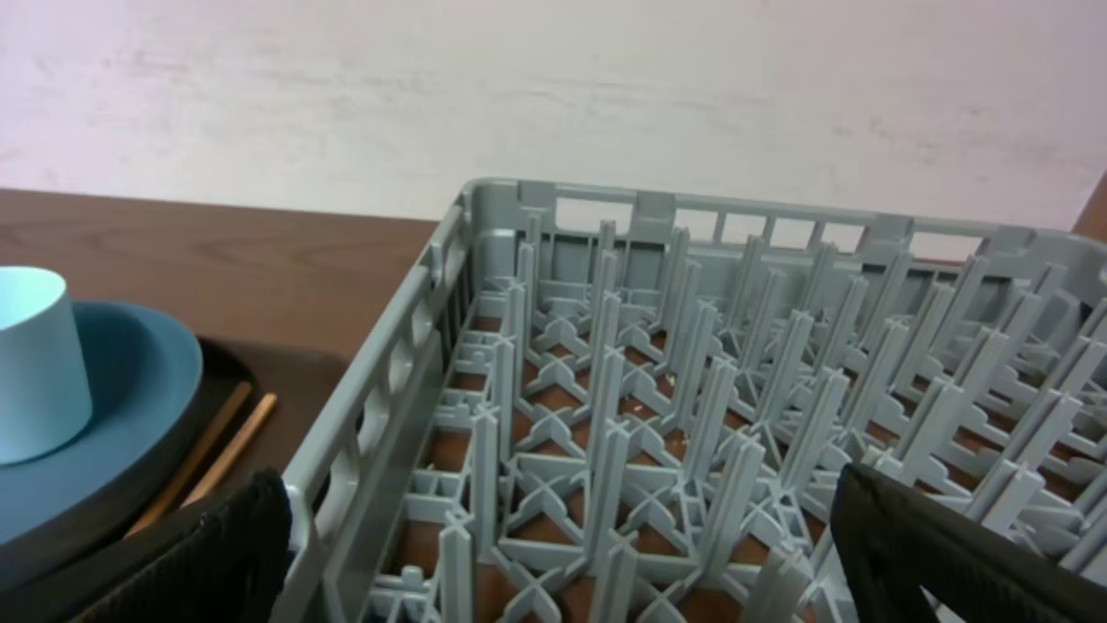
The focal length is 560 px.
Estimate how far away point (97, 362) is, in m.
0.336
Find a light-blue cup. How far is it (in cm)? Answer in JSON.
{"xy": [44, 381], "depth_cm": 27.6}
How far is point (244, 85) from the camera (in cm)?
54.0
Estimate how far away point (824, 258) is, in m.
0.411
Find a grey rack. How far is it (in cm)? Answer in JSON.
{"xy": [647, 371], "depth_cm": 37.4}
